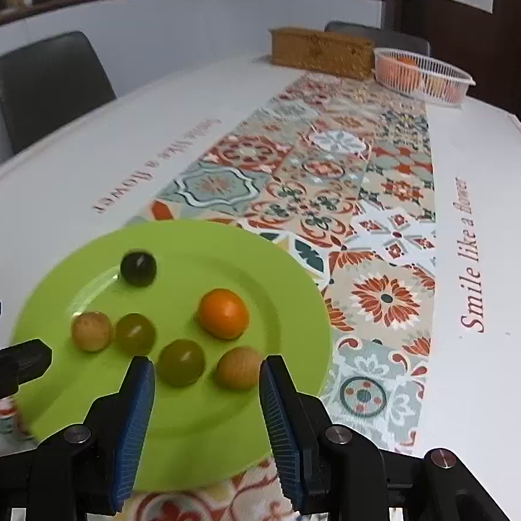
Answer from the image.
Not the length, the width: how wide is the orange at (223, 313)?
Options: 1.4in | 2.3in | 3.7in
1.4in
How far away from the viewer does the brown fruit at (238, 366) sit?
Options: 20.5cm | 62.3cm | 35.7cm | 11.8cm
20.5cm
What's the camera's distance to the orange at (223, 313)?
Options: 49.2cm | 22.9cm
22.9cm
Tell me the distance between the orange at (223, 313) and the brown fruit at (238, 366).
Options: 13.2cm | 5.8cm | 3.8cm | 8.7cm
3.8cm
